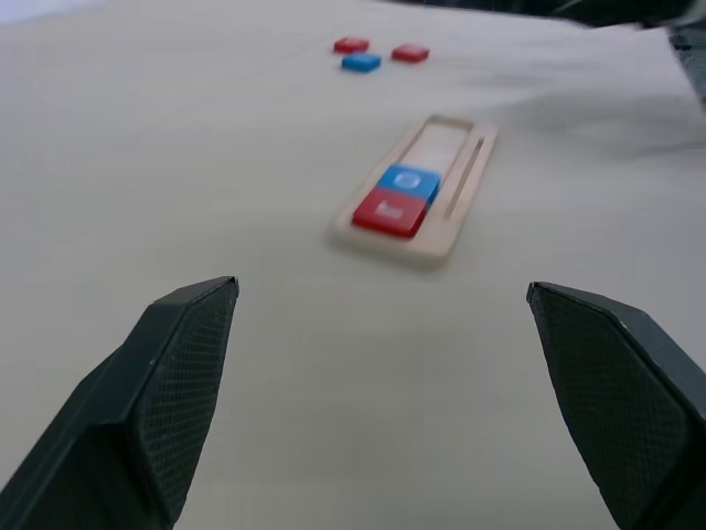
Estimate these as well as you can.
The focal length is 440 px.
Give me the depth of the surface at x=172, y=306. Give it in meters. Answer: About 0.075 meters from the camera.
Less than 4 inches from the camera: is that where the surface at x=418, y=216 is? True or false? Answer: false
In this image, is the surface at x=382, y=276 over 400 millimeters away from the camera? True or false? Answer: false
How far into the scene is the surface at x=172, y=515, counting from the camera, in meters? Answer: That's 0.066 meters.
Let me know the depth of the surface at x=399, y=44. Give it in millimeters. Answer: I'd estimate 507 millimeters.
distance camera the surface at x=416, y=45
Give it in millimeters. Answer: Depth: 481 millimeters.
